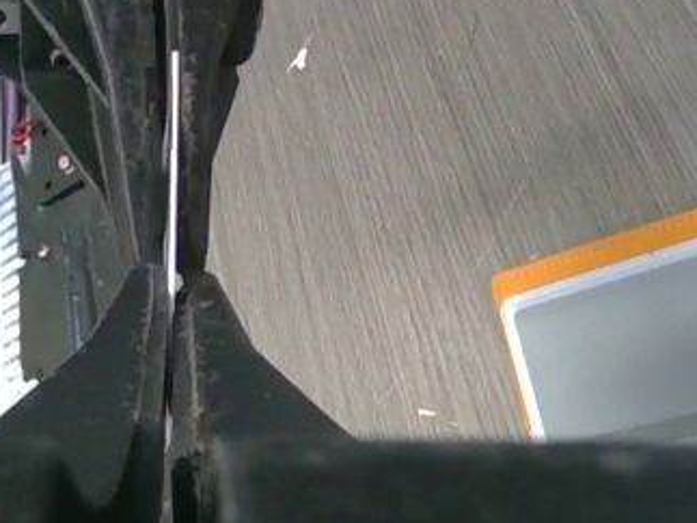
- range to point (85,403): 88 mm
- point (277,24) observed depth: 485 mm
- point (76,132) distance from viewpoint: 206 mm
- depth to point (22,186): 560 mm
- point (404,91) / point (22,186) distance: 266 mm
